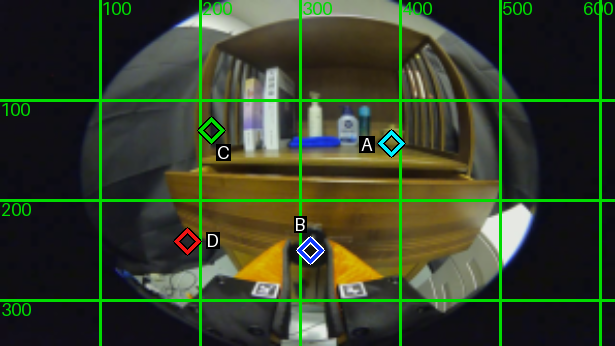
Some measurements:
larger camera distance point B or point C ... point C
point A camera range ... 425 millimeters
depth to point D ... 637 millimeters
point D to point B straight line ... 952 millimeters
